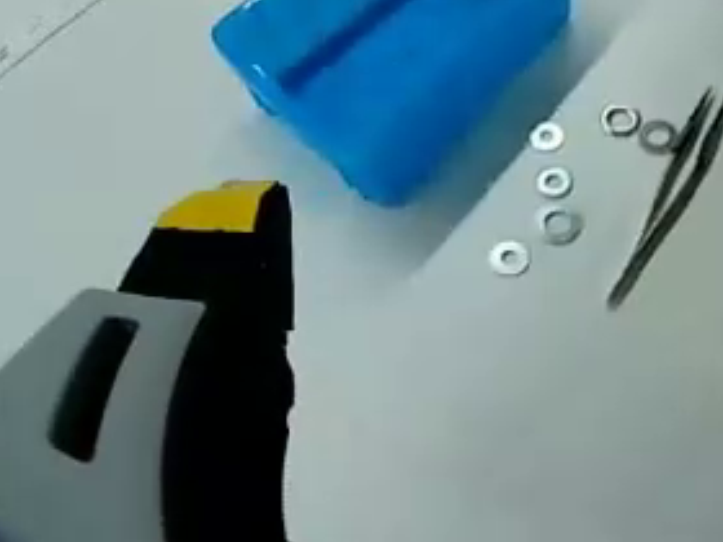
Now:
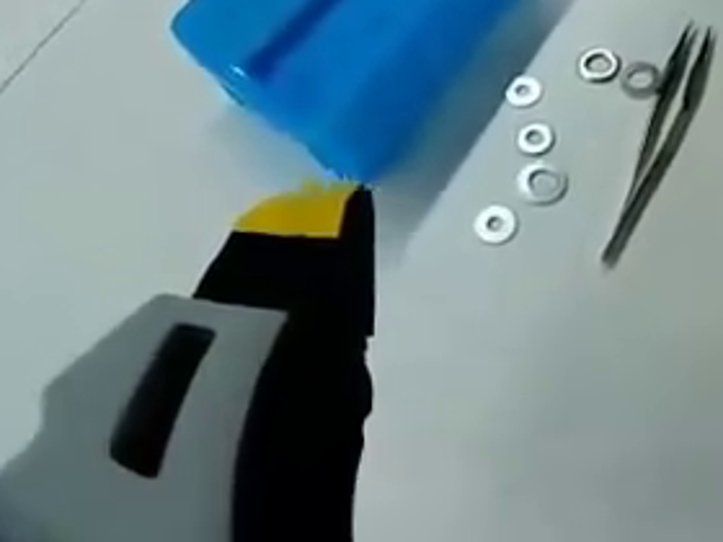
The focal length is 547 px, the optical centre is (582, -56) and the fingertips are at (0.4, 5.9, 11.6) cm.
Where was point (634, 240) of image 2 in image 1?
[640, 283]
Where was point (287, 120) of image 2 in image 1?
[318, 136]
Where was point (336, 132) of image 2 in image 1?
[366, 154]
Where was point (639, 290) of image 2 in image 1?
[645, 328]
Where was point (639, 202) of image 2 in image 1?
[647, 250]
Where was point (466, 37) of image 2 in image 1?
[496, 79]
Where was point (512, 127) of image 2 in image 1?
[533, 169]
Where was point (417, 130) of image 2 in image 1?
[443, 161]
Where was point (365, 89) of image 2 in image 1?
[397, 116]
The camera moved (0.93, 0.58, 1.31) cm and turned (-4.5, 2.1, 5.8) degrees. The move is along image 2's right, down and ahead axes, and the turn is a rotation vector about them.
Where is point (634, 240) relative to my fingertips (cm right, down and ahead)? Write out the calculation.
In image 1: (640, 283)
Lens distortion: too large to triangulate
Depth ≈ 18.1 cm
Right of the camera ≈ 1.9 cm
Down from the camera ≈ 11.0 cm
Offset = (right, down, depth) - fingertips = (1.9, 11.0, 18.1) - (0.4, 5.9, 11.6) = (1.5, 5.1, 6.5) cm
Between the fingers? no
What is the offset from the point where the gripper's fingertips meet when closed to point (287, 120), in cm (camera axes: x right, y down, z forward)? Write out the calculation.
In image 1: (318, 136)
Lens distortion: too large to triangulate
Depth ≈ 16.6 cm
Right of the camera ≈ -10.4 cm
Down from the camera ≈ 6.2 cm
Offset = (right, down, depth) - fingertips = (-10.4, 6.2, 16.6) - (0.4, 5.9, 11.6) = (-10.8, 0.3, 5.0) cm
Between the fingers? no
